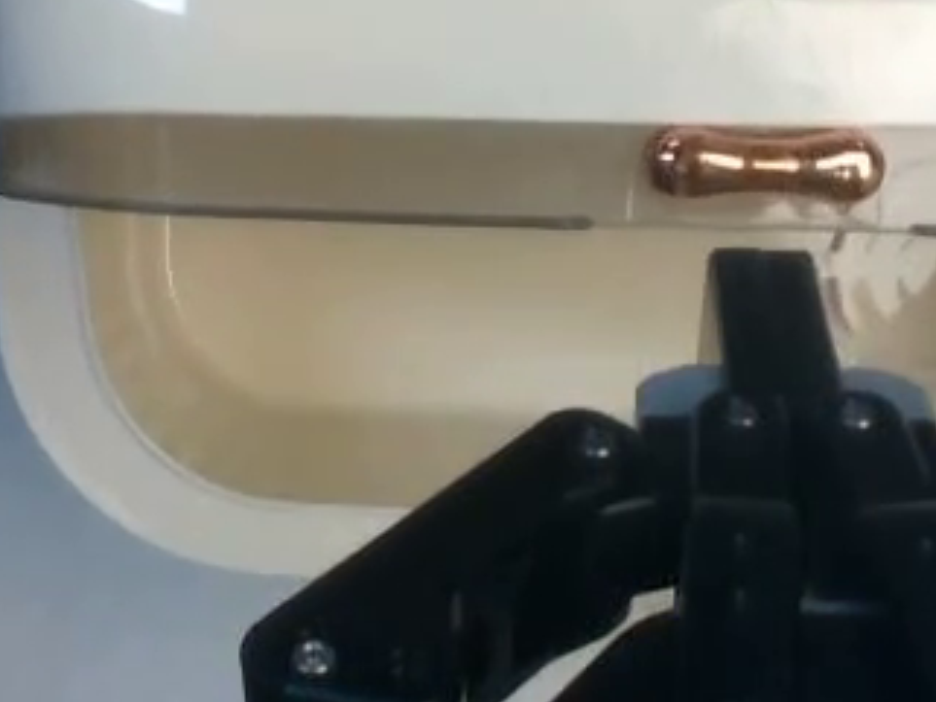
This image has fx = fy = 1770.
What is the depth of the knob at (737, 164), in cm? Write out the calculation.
True size ~ 4.5 cm
Edges: (645, 163), (884, 168)
Apparent size = sqrt((884 - 645)**2 + (168 - 163)**2) = 239 px
Depth = focal length * true size / apparent size = 1770 * 4.5 / 239 = 33.3 cm
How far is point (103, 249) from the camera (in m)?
0.50
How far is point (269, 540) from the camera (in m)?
0.48
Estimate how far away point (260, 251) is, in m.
0.60
